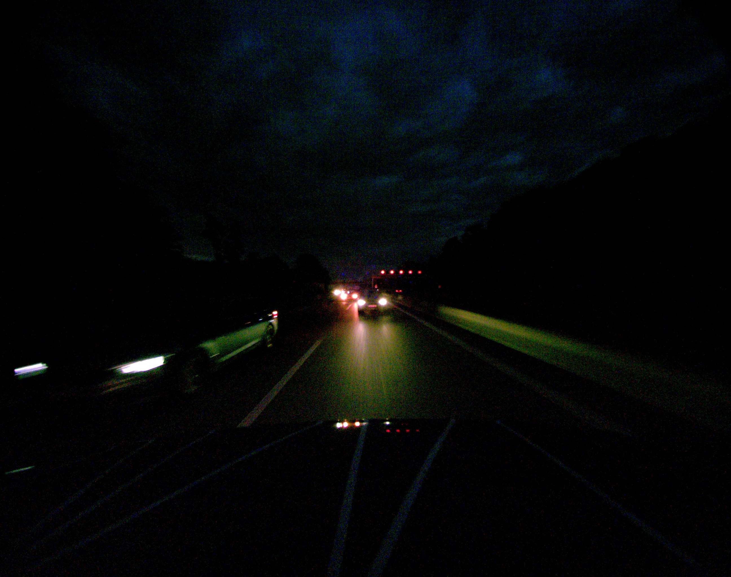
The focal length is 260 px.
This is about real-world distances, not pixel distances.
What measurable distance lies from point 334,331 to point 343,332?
532 millimetres

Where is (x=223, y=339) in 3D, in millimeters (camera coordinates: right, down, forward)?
(-2629, 871, 4701)

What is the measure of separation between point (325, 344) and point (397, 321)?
17.8ft

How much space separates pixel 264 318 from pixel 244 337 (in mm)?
1368

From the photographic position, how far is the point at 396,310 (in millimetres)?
18607

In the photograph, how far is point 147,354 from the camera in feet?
11.8

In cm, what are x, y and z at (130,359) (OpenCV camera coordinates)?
(-317, 91, 344)

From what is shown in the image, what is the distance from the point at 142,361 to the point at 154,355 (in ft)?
0.46

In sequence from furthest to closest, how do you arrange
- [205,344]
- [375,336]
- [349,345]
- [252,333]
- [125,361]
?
1. [375,336]
2. [349,345]
3. [252,333]
4. [205,344]
5. [125,361]

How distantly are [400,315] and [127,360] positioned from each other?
1286cm

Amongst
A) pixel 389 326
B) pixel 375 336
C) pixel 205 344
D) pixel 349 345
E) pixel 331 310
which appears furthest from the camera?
pixel 331 310

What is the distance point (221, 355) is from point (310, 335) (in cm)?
489

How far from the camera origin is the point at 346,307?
74.2 ft

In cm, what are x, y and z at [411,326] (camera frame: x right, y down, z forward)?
(188, 148, 1074)

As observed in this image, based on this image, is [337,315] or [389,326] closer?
[389,326]

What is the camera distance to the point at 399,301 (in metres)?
26.9

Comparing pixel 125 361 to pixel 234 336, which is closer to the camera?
pixel 125 361

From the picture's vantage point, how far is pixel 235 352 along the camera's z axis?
5.02 meters

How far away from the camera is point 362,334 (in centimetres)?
937

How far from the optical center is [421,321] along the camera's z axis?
12.4 metres

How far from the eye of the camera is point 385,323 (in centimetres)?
1202

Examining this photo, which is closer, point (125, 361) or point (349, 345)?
point (125, 361)

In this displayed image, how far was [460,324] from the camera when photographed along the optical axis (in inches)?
380
